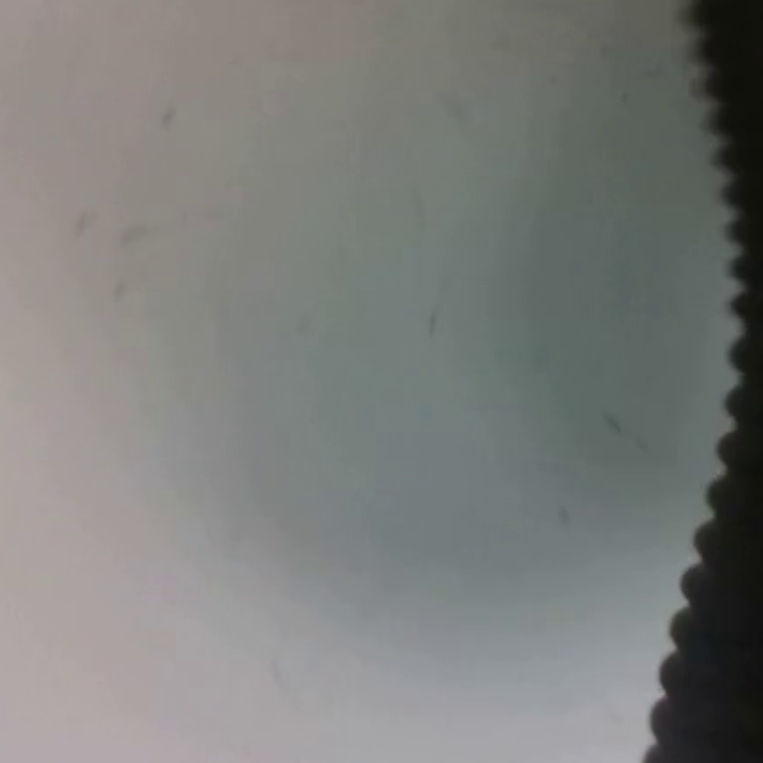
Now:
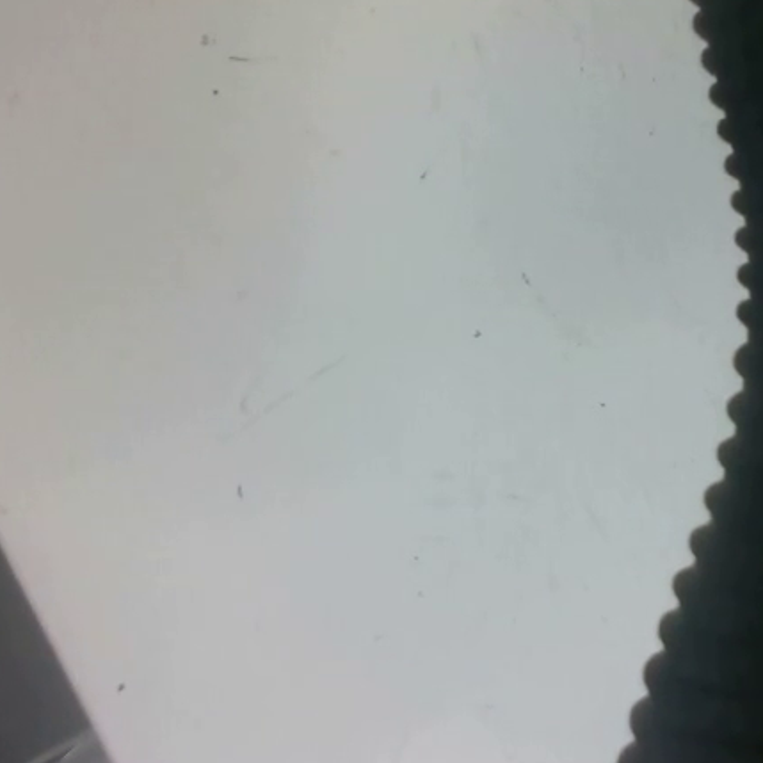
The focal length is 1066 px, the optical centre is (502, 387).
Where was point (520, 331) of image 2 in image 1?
[612, 507]
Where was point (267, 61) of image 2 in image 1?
[159, 228]
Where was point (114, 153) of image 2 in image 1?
[5, 414]
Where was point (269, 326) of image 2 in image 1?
[272, 586]
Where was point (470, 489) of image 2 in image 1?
[599, 734]
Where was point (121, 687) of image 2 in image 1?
out of view
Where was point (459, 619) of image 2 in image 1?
out of view
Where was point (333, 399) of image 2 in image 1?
[383, 659]
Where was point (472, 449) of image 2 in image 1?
[587, 681]
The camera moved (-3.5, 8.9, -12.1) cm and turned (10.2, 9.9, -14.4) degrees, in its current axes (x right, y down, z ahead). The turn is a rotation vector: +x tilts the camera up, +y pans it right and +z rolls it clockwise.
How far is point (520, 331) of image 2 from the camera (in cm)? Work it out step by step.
Match in image 1: (612, 507)
Lens distortion: small
Corrected for the turn = (612, 507) rotated by (-10.2, -9.9, 14.4) degrees = (370, 705)
Parallax in y = 705 − 331 = 374 px
Pixels from centre = 705 − 387 = 318 px
Depth = (focal length × move down − pixels from centre × move ahead) ÷ parallax = (1066 × 8.9 − 318 × (-12.1)) ÷ 374 = (9487.4 − (-3847.8)) ÷ 374 = 13335.2 ÷ 374 = 35.7 cm
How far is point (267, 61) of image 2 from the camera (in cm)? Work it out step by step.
Match in image 1: (159, 228)
Lens distortion: small
Corrected for the turn = (159, 228) rotated by (-10.2, -9.9, 14.4) degrees = (-18, 305)
Parallax in x = -18 − 267 = -285 px
Pixels from centre = -18 − 502 = -520 px
Depth = (focal length × move right − pixels from centre × move ahead) ÷ parallax = (1066 × (-3.5) − (-520) × (-12.1)) ÷ (-285) = (-3731 − 6292) ÷ (-285) = -10023 ÷ (-285) = 35.2 cm
